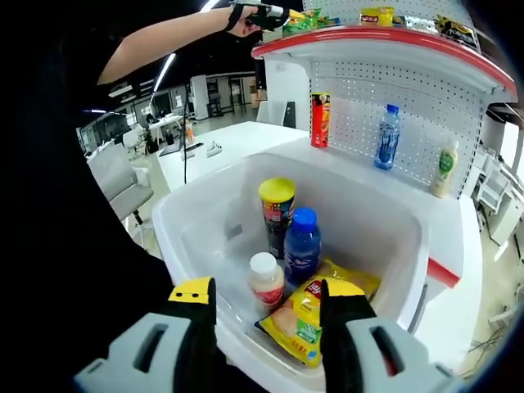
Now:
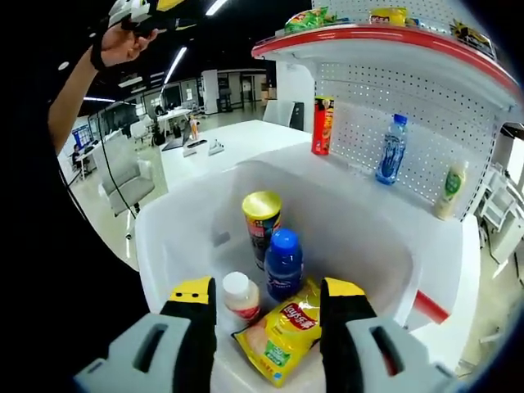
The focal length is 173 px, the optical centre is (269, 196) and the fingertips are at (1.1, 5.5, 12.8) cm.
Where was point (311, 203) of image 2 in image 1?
[322, 186]
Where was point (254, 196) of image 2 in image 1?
[269, 181]
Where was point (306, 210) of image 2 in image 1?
[317, 193]
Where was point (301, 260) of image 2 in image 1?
[319, 238]
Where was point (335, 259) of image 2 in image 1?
[348, 237]
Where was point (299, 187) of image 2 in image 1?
[307, 174]
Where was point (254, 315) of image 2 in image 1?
[278, 298]
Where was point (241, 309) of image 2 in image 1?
[267, 291]
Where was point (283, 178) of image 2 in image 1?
[292, 166]
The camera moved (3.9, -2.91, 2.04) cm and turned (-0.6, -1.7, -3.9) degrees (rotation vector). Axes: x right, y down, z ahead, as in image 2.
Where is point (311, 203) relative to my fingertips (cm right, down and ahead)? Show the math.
In image 1: (322, 186)
Lens distortion: too large to triangulate
Depth by eye ≈ 31.4 cm
Right of the camera ≈ 7.8 cm
Down from the camera ≈ 1.2 cm
Offset = (right, down, depth) − fingertips = (7.8, 1.2, 31.4) − (1.1, 5.5, 12.8) = (6.7, -4.3, 18.6) cm
Between the fingers? no
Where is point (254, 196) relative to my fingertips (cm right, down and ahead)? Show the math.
In image 1: (269, 181)
Lens distortion: small
With the camera's turn undone = (269, 181) rotated by (0.6, 1.7, 3.9) degrees = (275, 179)
Parallax in x = 275 − 254 = 21 px
Pixels from centre = 275 − 269 = 6 px
Depth = (focal length × move right − pixels from centre × move ahead) / parallax = (173 × 3.9 − 6 × 2.04) / 21 = (674.7 − 12.24) / 21 = 662.46 / 21 = 31.5 cm
Right of the camera = (x − centre x) × depth / focal length = (254 − 269) × 31.5 / 173 = -2.7 cm
Down from the camera = (y − centre y) × depth / focal length = (196 − 196) × 31.5 / 173 = 0.0 cm
Offset = (right, down, depth) − fingertips = (-2.7, 0.0, 31.5) − (1.1, 5.5, 12.8) = (-3.8, -5.5, 18.7) cm
Between the fingers? no
